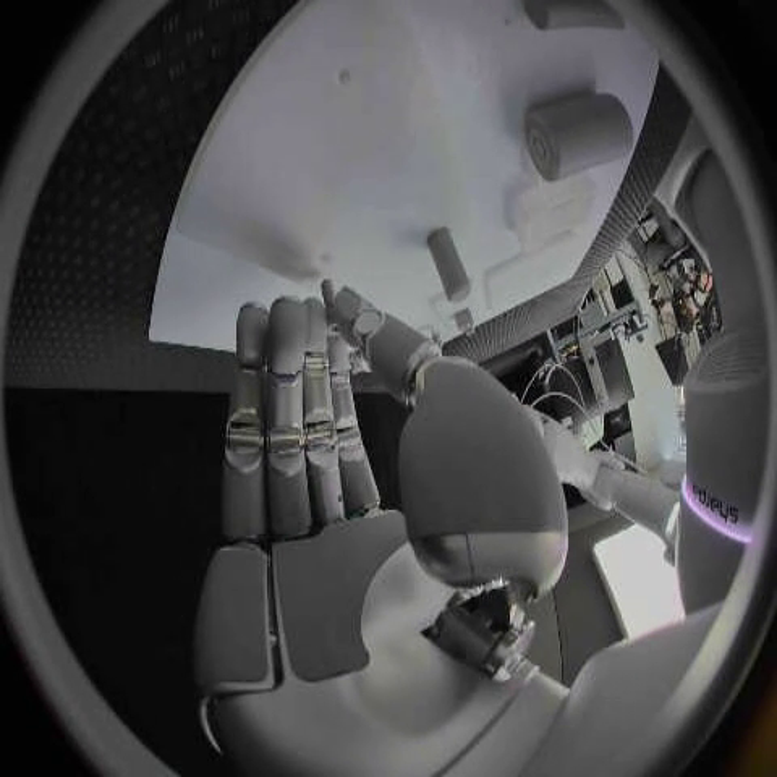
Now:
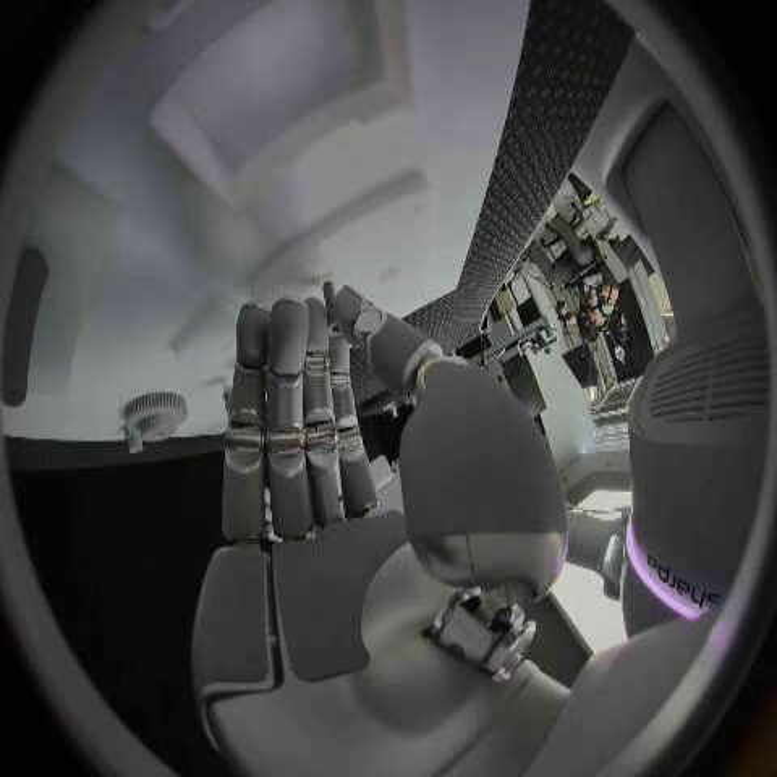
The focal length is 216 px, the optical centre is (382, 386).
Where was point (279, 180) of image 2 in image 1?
[525, 233]
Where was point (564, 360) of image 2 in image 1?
[656, 350]
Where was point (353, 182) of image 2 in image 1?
[547, 234]
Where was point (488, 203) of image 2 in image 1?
[596, 232]
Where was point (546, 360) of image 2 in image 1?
[637, 347]
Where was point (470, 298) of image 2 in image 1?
[576, 284]
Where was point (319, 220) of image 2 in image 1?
[528, 248]
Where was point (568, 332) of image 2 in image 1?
[662, 320]
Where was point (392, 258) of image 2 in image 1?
[547, 264]
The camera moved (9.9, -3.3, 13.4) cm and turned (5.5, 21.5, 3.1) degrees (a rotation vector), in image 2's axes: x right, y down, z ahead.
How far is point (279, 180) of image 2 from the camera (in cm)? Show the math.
Match in image 1: (525, 233)
Lens distortion: too large to triangulate
Depth ≈ 6.6 cm
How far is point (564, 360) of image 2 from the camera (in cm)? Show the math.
Match in image 1: (656, 350)
Lens distortion: too large to triangulate
Depth ≈ 233.1 cm
